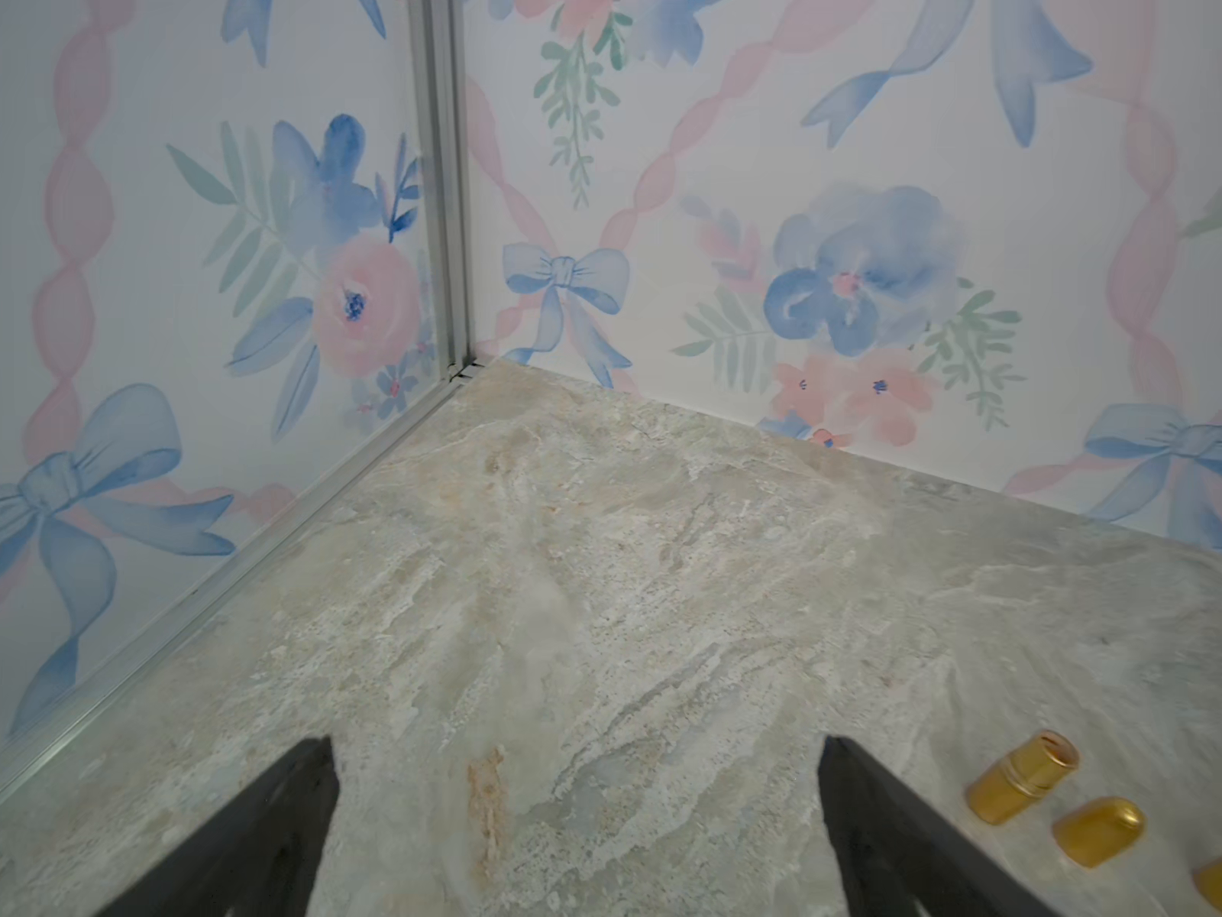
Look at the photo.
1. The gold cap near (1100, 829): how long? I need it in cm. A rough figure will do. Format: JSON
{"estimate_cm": 4}
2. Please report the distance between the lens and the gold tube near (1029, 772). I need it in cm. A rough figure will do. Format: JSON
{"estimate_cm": 24}
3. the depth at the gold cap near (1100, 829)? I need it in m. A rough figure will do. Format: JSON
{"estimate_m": 0.24}
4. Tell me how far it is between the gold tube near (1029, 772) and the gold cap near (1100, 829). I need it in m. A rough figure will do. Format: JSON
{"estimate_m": 0.05}
